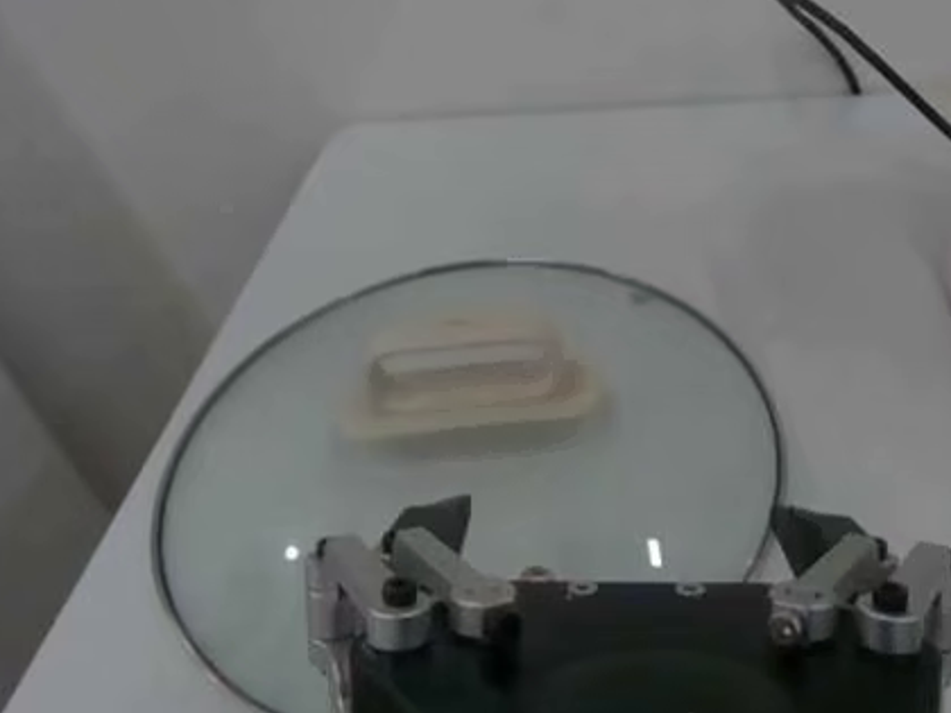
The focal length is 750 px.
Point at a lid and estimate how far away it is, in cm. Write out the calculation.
Location: (596, 424)
Edges: (159, 582), (744, 362)
Apparent size = √((744 − 159)² + (582 − 362)²) = 625 px
Real size ≈ 28.1 cm
Depth = focal length × real size ÷ apparent size = 750 × 28.1 ÷ 625 = 33.7 cm
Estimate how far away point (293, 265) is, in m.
0.482
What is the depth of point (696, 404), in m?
0.364
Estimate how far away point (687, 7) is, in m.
0.594
